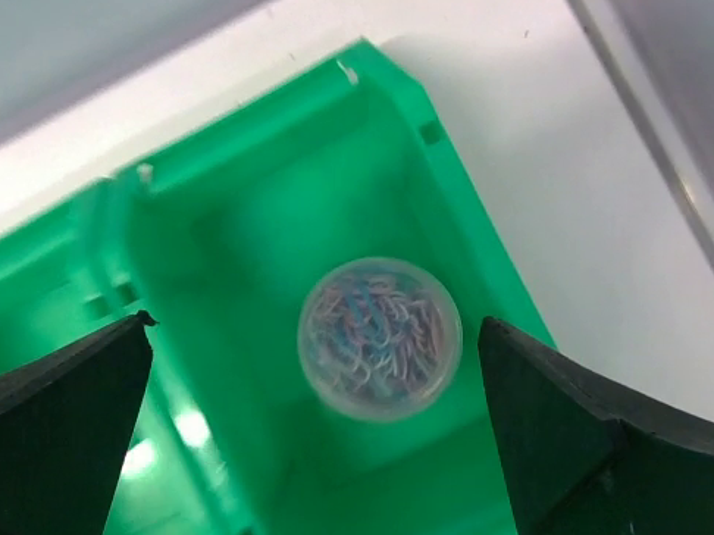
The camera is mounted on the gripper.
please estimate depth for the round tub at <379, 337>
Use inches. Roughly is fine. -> 8
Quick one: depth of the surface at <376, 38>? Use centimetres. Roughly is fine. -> 26
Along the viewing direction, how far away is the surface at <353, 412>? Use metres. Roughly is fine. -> 0.21
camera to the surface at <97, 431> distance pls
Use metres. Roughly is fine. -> 0.12
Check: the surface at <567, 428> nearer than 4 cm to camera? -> No.
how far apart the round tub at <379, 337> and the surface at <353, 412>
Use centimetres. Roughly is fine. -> 3
